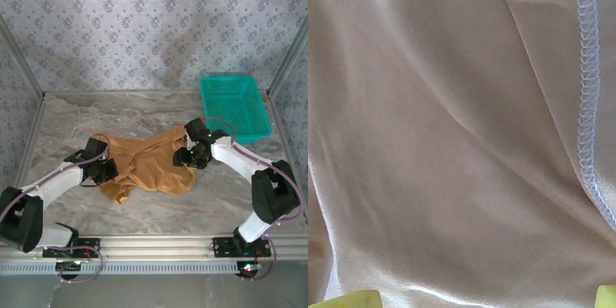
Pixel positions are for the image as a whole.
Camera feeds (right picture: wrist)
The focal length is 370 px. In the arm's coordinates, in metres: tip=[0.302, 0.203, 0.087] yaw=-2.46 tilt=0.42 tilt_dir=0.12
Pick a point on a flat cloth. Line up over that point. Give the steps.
Flat cloth: pixel (447, 167)
Spot straight below the gripper: (532, 236)
Error right in the picture ≈ -0.034 m
Error up in the picture ≈ 0.024 m
Picture right, in the arm's axes = (cos(yaw), sin(yaw)) = (cos(-2.46), sin(-2.46)) = (-0.777, -0.630)
Picture up, in the arm's axes = (-sin(yaw), cos(yaw)) = (0.630, -0.777)
Move = error right × picture right + error up × picture up = -0.034 × (-0.777, -0.630) + 0.024 × (0.630, -0.777) = (0.042, 0.003) m
New position = tip + move = (0.302, 0.203) + (0.042, 0.003) = (0.344, 0.206) m
Distance to move = √(0.042² + 0.003²) = 0.042 m
Lined up before the move (within 0.02 m)? 0.042 ≥ 0.02, so no
